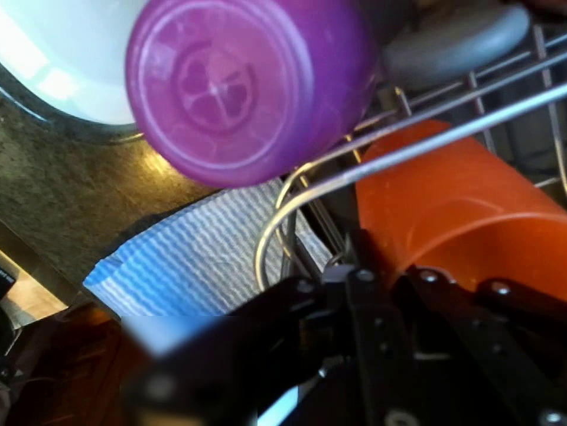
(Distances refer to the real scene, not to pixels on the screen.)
distance between point <109, 251> and point <73, 244> ... 27 mm
the cup near <478, 184> z distance from camera ... 143 mm
closest to lens, point <471, 178> or point <153, 177> ... Point <471, 178>
farthest of point <112, 164> and point <109, 251> ... Point <109, 251>
point <102, 174> camera distance ... 302 mm
